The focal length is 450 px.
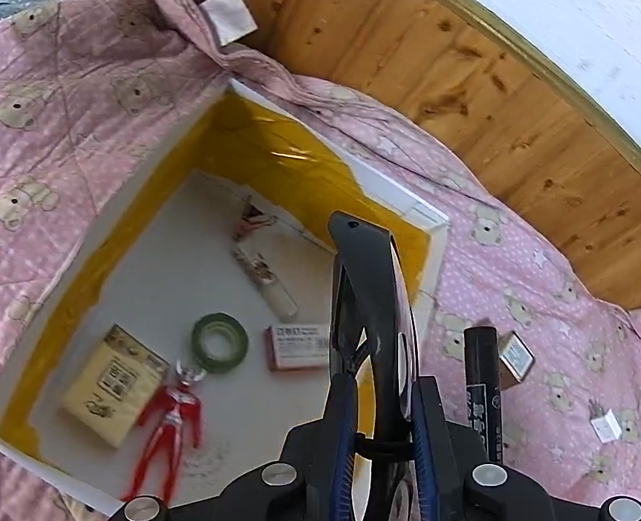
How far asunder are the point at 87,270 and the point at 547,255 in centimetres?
54.1

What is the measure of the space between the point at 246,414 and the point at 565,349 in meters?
0.439

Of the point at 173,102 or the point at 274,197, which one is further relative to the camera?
the point at 173,102

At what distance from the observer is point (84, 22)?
0.391m

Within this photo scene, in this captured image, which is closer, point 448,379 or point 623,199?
point 448,379

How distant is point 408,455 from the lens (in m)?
0.109

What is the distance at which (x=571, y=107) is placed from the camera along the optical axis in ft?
1.413

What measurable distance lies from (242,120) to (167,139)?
0.087 metres

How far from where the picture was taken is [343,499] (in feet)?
0.246

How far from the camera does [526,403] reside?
1.524 ft

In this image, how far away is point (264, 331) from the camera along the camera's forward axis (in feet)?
1.237

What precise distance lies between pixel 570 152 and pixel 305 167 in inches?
13.08

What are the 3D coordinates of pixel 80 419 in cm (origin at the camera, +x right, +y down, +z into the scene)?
(-16.6, 10.5, 26.0)

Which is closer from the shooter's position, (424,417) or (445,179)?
(424,417)

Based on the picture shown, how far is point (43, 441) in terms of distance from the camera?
246mm

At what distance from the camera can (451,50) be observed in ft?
1.425

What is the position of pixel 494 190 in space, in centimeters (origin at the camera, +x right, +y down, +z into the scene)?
(22.7, -9.3, 55.5)

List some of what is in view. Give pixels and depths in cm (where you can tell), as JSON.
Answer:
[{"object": "glasses", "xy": [375, 361]}, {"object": "open box", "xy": [434, 228], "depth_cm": 37.4}]
